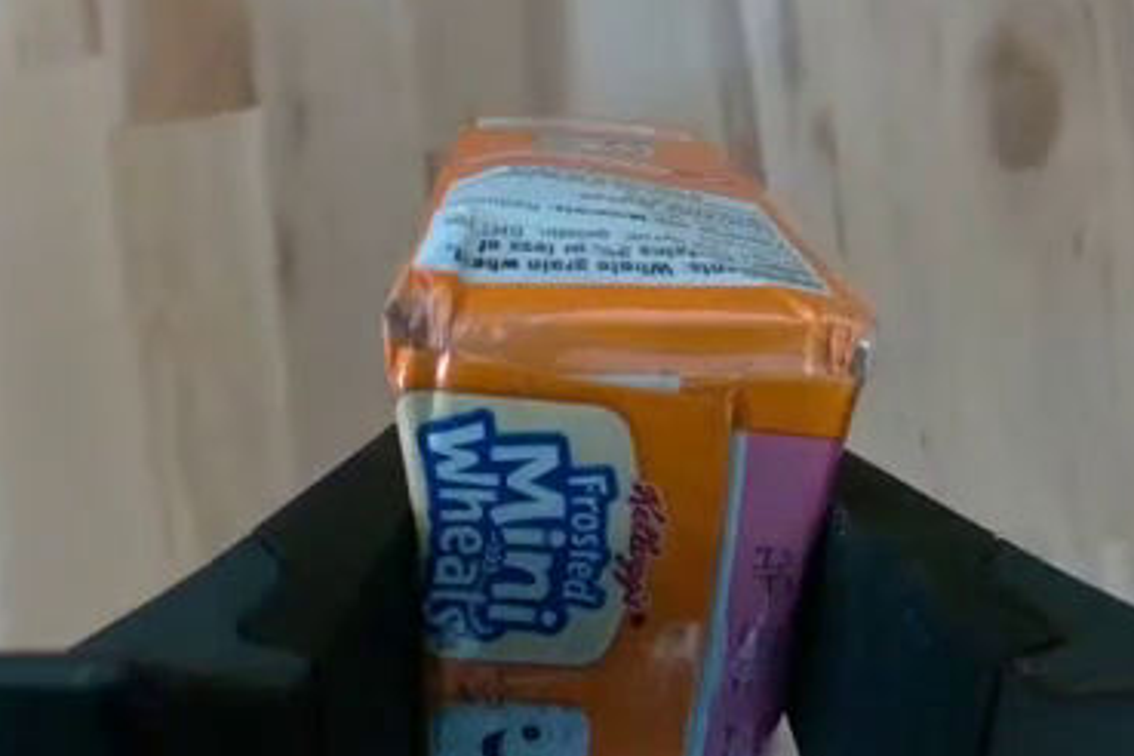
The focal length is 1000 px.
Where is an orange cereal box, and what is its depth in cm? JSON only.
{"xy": [625, 333], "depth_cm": 7.8}
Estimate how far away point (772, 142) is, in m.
0.256
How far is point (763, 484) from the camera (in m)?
0.079
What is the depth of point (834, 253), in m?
0.253
